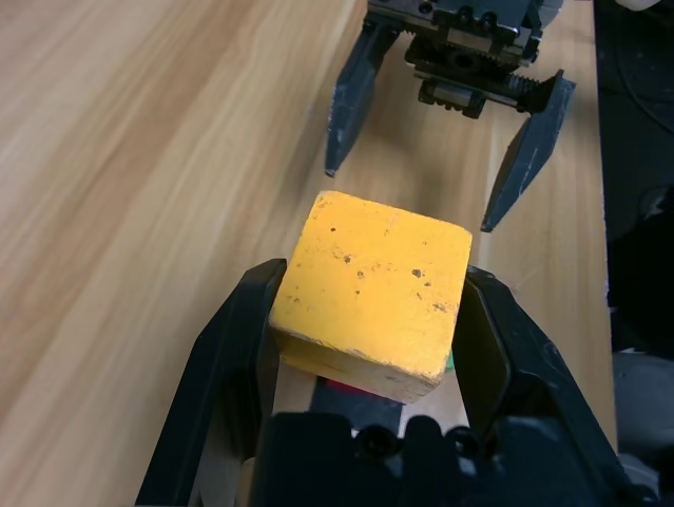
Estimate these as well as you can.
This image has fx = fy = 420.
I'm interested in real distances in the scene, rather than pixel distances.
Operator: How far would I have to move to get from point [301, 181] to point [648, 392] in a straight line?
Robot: 0.368m.
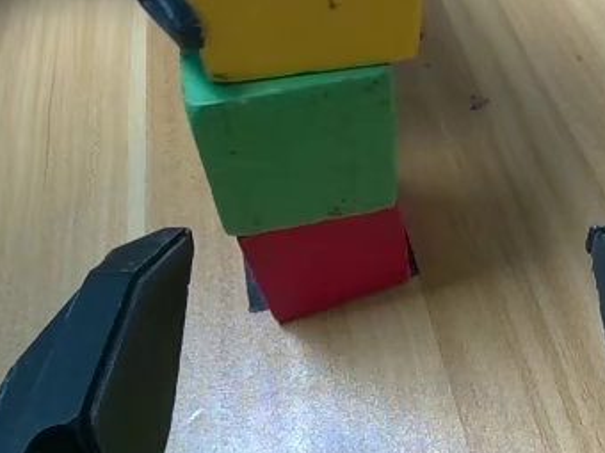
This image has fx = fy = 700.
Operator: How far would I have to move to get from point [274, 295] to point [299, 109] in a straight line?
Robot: 0.067m.
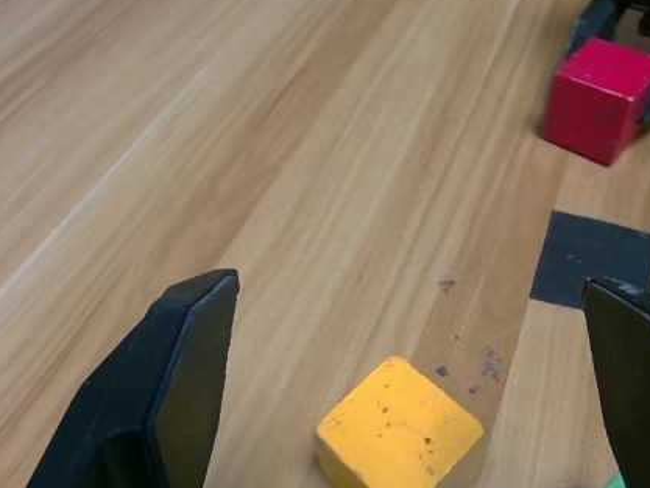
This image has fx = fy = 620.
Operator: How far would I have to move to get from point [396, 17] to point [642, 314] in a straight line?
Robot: 0.367m.
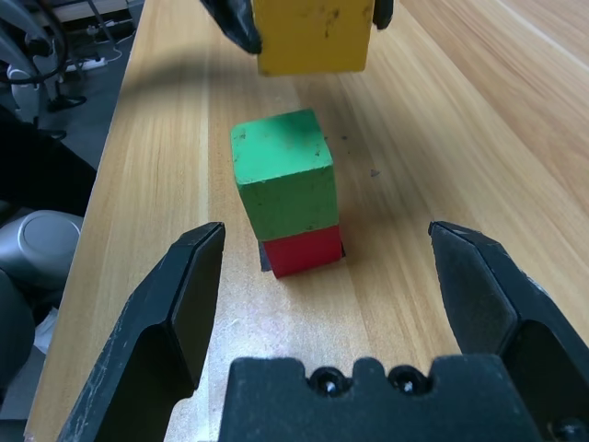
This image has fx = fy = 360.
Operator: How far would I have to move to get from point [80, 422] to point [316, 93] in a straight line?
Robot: 0.298m.
